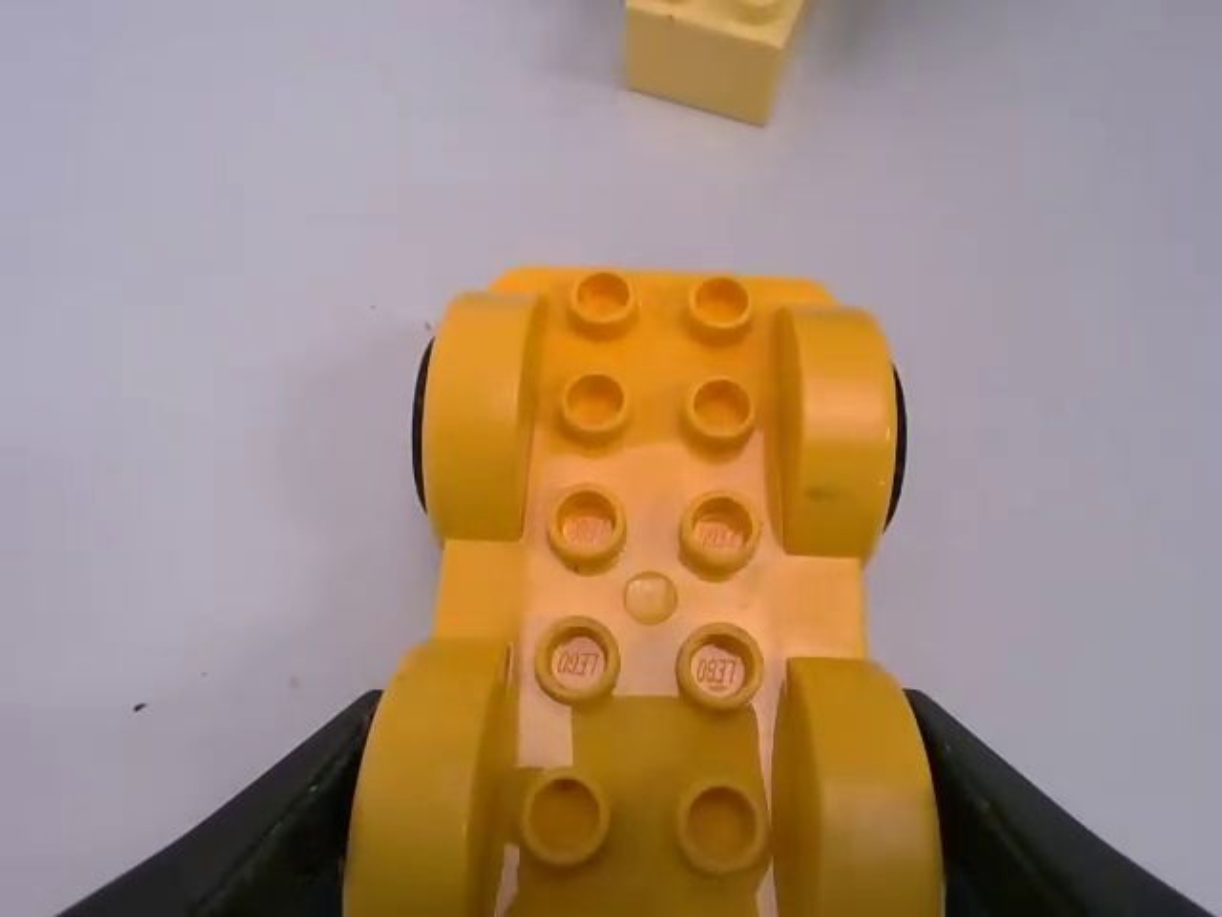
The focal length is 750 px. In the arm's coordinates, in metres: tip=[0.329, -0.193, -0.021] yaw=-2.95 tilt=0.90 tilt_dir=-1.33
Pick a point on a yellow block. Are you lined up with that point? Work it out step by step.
Yellow block: at (659, 449)
Spot straight below the gripper: (631, 736)
Offset right in the picture ~ 0.005 m
Offset up in the picture ~ 0.034 m
Picture right, in the arm's axes = (cos(yaw), sin(yaw)) = (cos(-2.95), sin(-2.95)) = (-0.982, -0.190)
Picture up, in the arm's axes = (-sin(yaw), cos(yaw)) = (0.190, -0.982)
Move = offset right * picture right + offset up * picture up = 0.005 * (-0.982, -0.190) + 0.034 * (0.190, -0.982) = (0.002, -0.034) m
New position = tip + move = (0.329, -0.193) + (0.002, -0.034) = (0.331, -0.227) m
Length of the move = sqrt(0.002**2 + (-0.034)**2) = 0.034 m
Lined up (within 0.02 m)? 0.034 >= 0.02, so no
